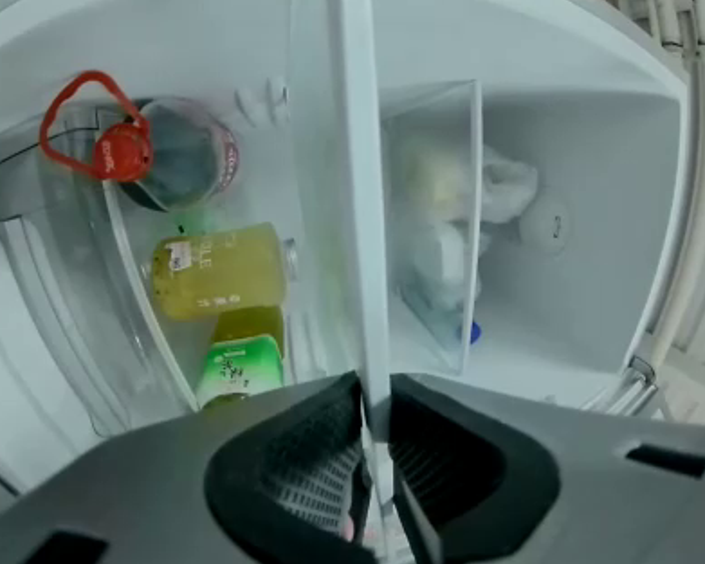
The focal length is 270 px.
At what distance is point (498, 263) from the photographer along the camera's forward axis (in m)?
0.540

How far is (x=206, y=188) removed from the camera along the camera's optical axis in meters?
0.242

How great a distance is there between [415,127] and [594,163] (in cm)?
29.6

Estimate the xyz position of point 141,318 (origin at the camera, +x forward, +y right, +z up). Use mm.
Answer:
(256, -224, -43)

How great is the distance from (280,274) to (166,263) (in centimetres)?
12.4

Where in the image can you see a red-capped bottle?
[161, 152]

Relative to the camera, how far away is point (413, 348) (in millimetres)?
471

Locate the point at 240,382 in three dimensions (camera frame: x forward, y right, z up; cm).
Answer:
(30.1, -12.9, -11.8)

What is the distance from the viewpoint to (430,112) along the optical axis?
37.3 centimetres

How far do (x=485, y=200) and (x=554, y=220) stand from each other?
0.127m

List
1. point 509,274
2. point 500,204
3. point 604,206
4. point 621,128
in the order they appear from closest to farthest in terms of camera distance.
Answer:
point 621,128 < point 604,206 < point 500,204 < point 509,274

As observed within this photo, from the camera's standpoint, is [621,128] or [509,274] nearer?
[621,128]

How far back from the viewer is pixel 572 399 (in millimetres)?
322

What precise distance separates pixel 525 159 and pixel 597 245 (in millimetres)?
200

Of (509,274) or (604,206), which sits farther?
(509,274)

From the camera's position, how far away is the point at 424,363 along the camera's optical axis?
17.28 inches

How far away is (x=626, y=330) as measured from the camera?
0.292 meters

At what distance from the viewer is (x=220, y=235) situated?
279 mm
